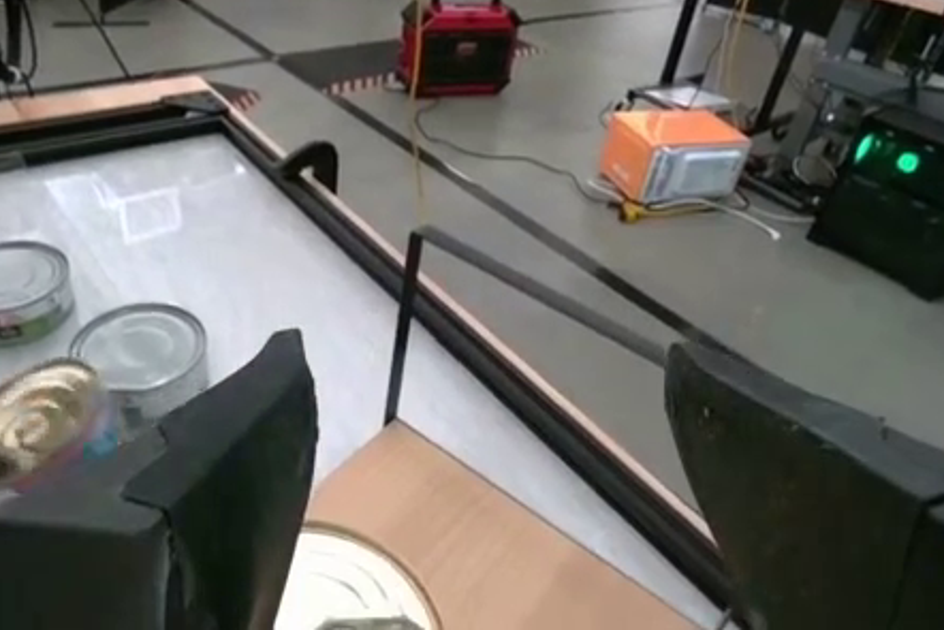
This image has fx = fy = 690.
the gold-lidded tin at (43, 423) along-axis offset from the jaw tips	222 mm
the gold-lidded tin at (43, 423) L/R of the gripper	left
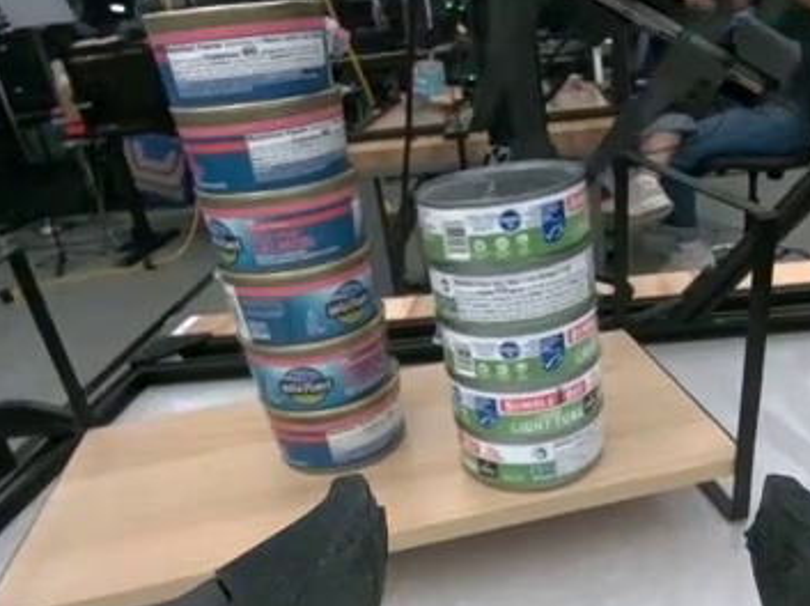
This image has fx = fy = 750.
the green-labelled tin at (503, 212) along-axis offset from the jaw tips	236 mm
